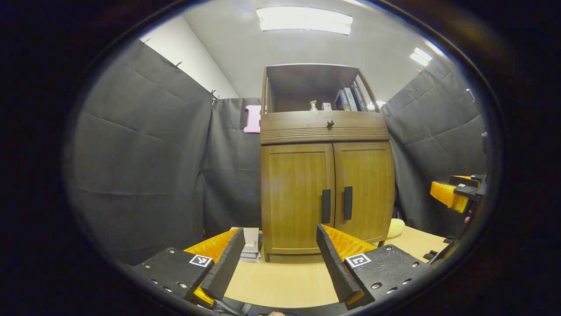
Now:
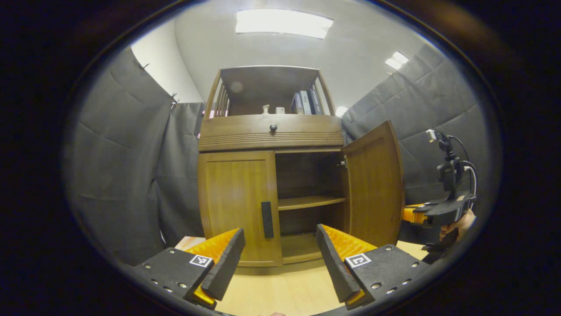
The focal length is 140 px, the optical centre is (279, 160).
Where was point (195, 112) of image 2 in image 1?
[238, 107]
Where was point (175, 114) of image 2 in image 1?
[218, 109]
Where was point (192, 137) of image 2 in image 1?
[238, 131]
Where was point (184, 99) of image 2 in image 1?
[224, 95]
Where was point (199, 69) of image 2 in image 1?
[234, 67]
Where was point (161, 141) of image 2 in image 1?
[207, 135]
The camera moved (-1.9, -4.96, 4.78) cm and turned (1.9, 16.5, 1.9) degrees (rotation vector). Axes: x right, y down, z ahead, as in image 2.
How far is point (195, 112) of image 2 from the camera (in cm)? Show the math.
In image 1: (238, 107)
Lens distortion: too large to triangulate
Depth by eye ≈ 121.4 cm
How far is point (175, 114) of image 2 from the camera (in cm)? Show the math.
In image 1: (218, 109)
Lens distortion: too large to triangulate
Depth by eye ≈ 108.4 cm
